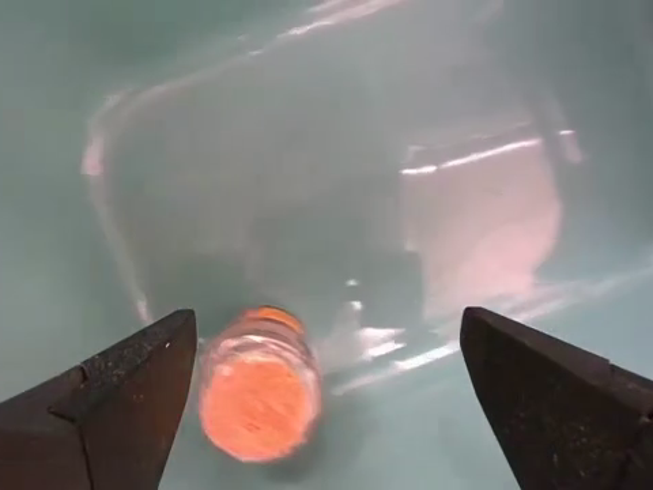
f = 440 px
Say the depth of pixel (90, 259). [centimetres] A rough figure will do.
17
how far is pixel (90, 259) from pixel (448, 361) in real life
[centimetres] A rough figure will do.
15
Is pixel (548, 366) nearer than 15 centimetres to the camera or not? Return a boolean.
True
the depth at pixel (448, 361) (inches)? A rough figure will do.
7
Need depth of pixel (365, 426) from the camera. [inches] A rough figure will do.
7
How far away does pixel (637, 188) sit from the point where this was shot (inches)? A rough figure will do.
8
